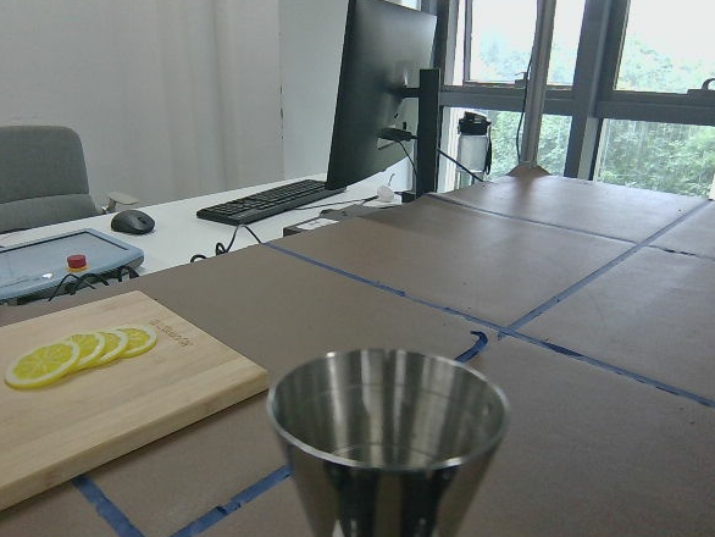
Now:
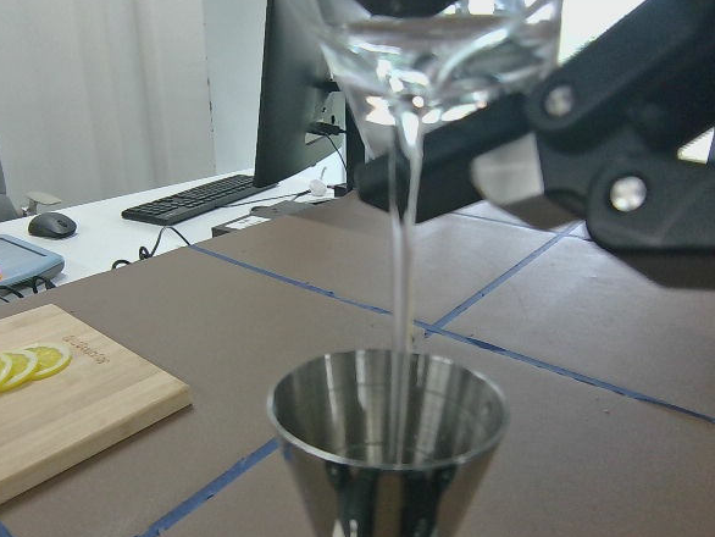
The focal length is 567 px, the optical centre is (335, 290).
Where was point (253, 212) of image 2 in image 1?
[322, 215]
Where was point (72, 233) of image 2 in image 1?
[151, 230]
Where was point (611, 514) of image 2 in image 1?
[697, 523]
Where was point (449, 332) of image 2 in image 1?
[524, 335]
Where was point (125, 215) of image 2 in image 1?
[199, 215]
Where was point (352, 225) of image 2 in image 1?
[422, 228]
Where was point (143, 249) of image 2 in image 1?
[219, 245]
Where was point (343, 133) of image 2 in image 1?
[414, 139]
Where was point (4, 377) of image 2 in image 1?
[97, 354]
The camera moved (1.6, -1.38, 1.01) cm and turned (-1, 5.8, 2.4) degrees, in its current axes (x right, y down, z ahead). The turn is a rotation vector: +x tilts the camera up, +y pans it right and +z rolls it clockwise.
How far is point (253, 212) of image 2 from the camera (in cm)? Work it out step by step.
Match in image 1: (322, 215)
Lens distortion: small
Corrected for the turn = (322, 215) rotated by (1, -5.8, -2.4) degrees = (261, 206)
Parallax in x = 261 − 253 = 8 px, too small to triangulate
Estimated depth ≈ 112.4 cm
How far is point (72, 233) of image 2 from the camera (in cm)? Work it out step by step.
Match in image 1: (151, 230)
Lens distortion: small
Corrected for the turn = (151, 230) rotated by (1, -5.8, -2.4) degrees = (82, 227)
Parallax in x = 82 − 72 = 10 px
Pixels from centre = 82 − 335 = -253 px
Depth = (focal length × move right − pixels from centre × move ahead) ÷ parallax = (567 × 1.6 − (-253) × 1.01) ÷ 10 = (907.2 − (-255.53)) ÷ 10 = 1162.73 ÷ 10 = 116.3 cm
